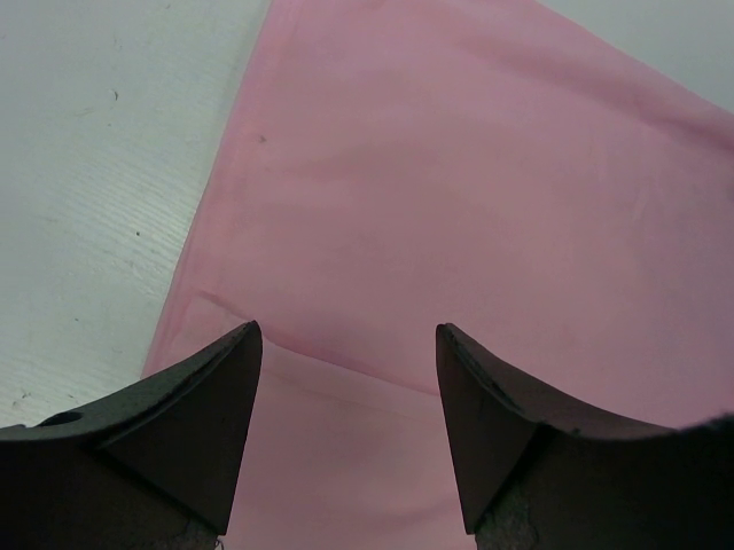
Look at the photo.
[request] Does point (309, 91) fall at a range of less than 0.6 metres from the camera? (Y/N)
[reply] Y
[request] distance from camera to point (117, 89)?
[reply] 0.220 metres.
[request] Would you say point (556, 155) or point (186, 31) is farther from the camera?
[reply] Looks like point (556, 155).
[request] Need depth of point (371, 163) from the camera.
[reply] The camera is 0.252 metres from point (371, 163).
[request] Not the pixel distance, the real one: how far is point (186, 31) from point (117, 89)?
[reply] That's roughly 0.046 metres.
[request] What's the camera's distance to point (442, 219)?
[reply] Around 0.262 metres.
